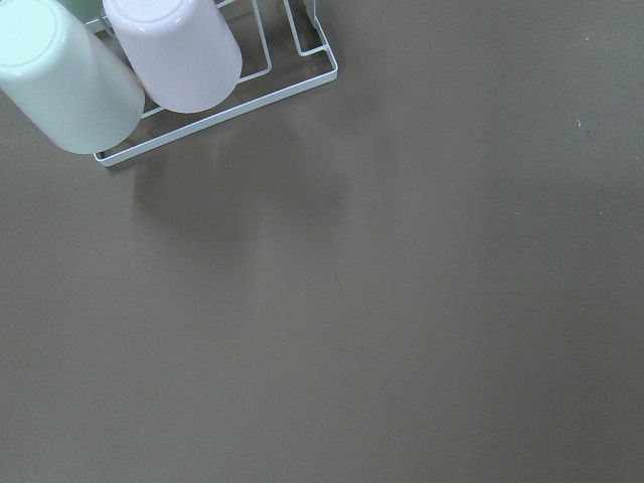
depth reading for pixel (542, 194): 417 millimeters.
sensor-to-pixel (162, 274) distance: 404 millimeters.
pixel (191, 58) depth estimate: 294 millimeters.
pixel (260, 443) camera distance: 381 millimeters.
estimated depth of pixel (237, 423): 384 millimeters.
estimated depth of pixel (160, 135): 423 millimeters.
